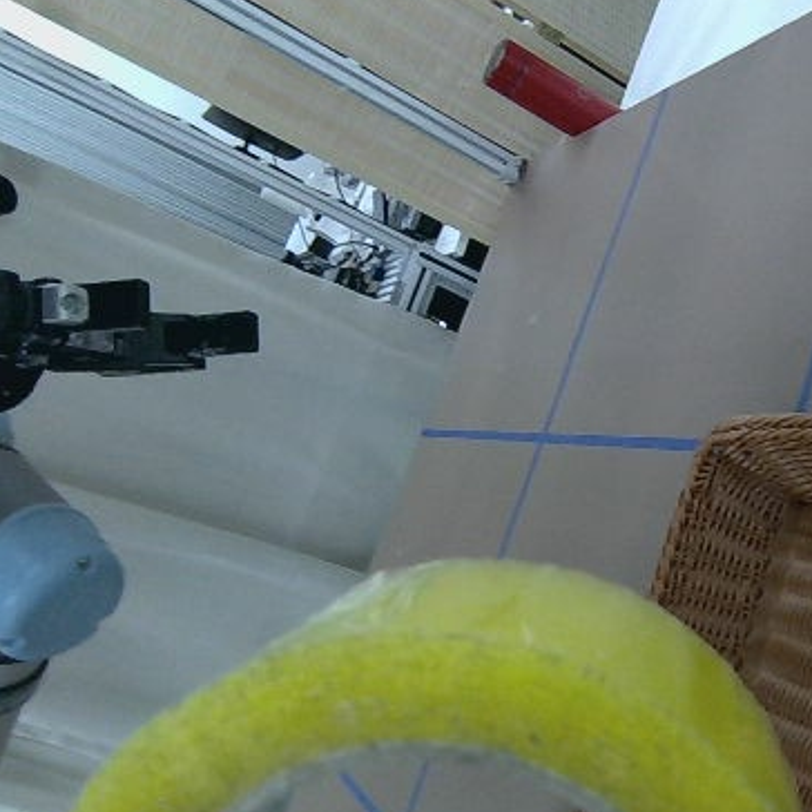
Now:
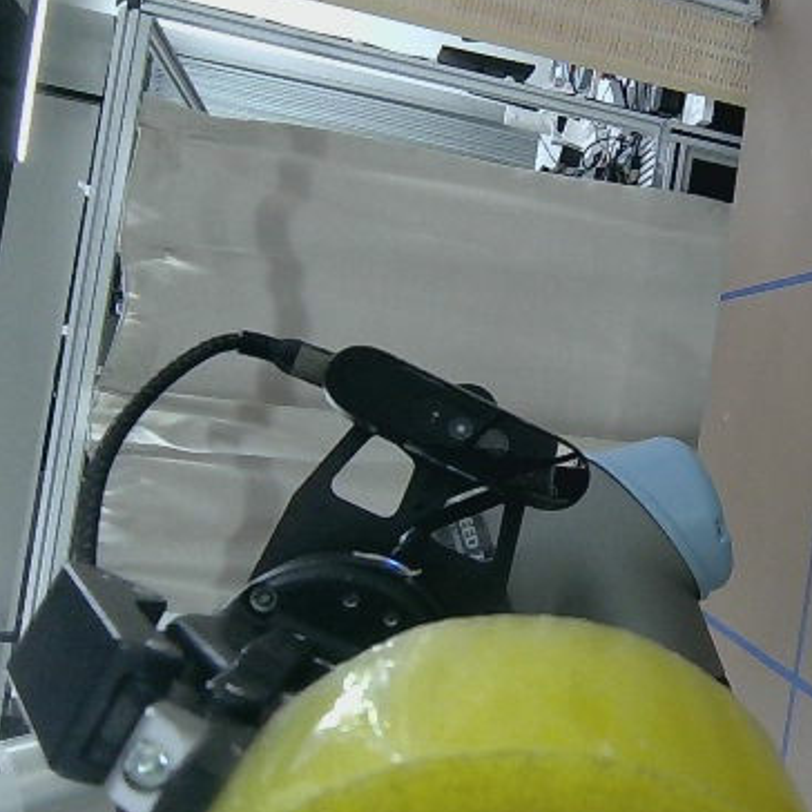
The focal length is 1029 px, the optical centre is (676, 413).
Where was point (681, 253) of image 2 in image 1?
[403, 373]
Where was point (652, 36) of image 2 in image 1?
[416, 165]
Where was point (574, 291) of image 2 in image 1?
[282, 387]
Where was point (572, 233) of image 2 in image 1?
[294, 329]
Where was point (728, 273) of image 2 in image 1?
[434, 410]
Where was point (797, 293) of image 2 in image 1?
[488, 448]
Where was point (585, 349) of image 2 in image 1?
[279, 448]
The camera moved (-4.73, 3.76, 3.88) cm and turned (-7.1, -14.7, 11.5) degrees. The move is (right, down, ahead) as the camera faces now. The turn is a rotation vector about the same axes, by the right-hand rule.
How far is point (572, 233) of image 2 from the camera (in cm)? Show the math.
Match in image 1: (294, 329)
Lens distortion: small
With the camera's turn undone = (294, 329) rotated by (7.1, 14.7, -11.5) degrees = (549, 257)
Parallax in y = 257 - 233 = 24 px
Pixels from centre = 257 - 413 = -156 px
Depth = (focal length * move down - pixels from centre * move ahead) / parallax = (1029 * 3.76 - (-156) * 3.88) / 24 = (3869.04 - (-605.28)) / 24 = 4474.32 / 24 = 186.4 cm
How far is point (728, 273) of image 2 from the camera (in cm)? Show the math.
Match in image 1: (434, 410)
Lens distortion: small
With the camera's turn undone = (434, 410) rotated by (7.1, 14.7, -11.5) degrees = (692, 305)
Parallax in x = 692 - 728 = -36 px
Pixels from centre = 692 - 676 = 16 px
Depth = (focal length * move right - pixels from centre * move ahead) / parallax = (1029 * (-4.73) - 16 * 3.88) / (-36) = (-4867.17 - 62.08) / (-36) = -4929.25 / (-36) = 136.9 cm
